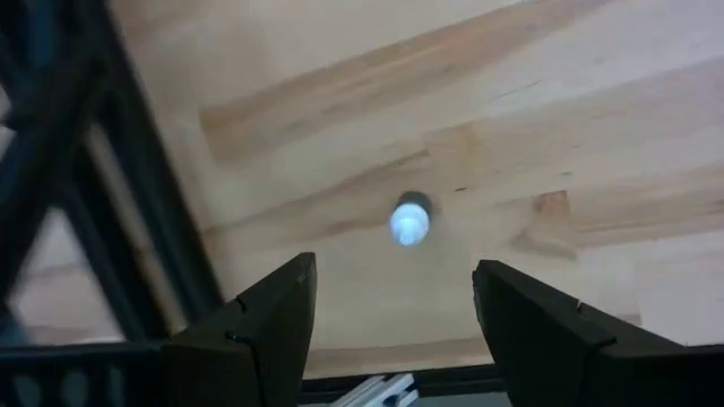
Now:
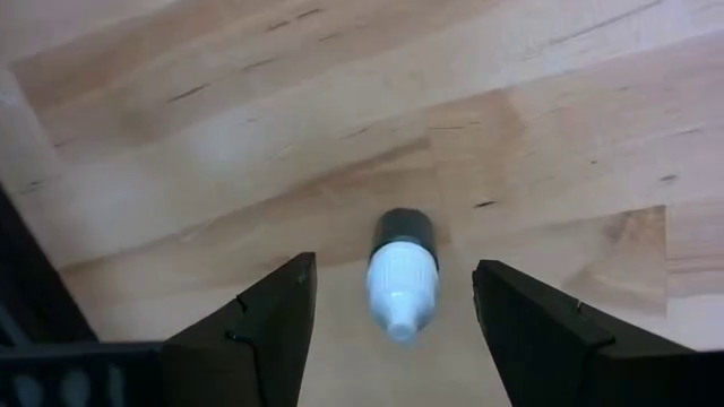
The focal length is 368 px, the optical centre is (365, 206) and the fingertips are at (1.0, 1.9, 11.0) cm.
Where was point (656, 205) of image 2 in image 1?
[560, 190]
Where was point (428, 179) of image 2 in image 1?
[428, 174]
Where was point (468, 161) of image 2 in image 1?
[451, 163]
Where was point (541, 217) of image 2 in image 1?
[494, 197]
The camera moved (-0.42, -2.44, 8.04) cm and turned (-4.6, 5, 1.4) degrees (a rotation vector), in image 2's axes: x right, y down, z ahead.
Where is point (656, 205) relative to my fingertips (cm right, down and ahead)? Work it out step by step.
Same point in image 1: (560, 190)
Lens distortion: small
Without the rotation = (560, 190) rotated by (4.6, -5, -1.4) degrees = (521, 157)
Parallax in x = 521 − 656 = -135 px
Pixels from centre = 521 − 365 = 156 px
Depth = (focal length × move right − pixels from centre × move ahead) / parallax = (368 × (-0.42) − 156 × 8.04) / (-135) = (-154.56 − 1254.24) / (-135) = -1408.8 / (-135) = 10.4 cm
Right of the camera ≈ 8.4 cm
Down from the camera ≈ -0.1 cm
Offset = (right, down, depth) − fingertips = (8.4, -0.1, 10.4) − (1.0, 1.9, 11.0) = (7.4, -2.0, -0.6) cm
Between the fingers? no
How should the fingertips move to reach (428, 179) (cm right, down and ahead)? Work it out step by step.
Same point in image 1: (428, 174)
Lens distortion: small
Without the rotation = (428, 174) rotated by (4.6, -5, -1.4) degrees = (395, 143)
Parallax in y = 143 − 179 = -36 px
Pixels from centre = 143 − 206 = -63 px
Depth = (focal length × move down − pixels from centre × move ahead) / parallax = (368 × (-2.44) − (-63) × 8.04) / (-36) = (-897.92 − (-506.52)) / (-36) = -391.4 / (-36) = 10.9 cm
Right of the camera = (x − centre x) × depth / focal length = (428 − 365) × 10.9 / 368 = 1.9 cm
Down from the camera = (y − centre y) × depth / focal length = (179 − 206) × 10.9 / 368 = -0.8 cm
Offset = (right, down, depth) − fingertips = (1.9, -0.8, 10.9) − (1.0, 1.9, 11.0) = (0.9, -2.7, -0.1) cm
Between the fingers? no
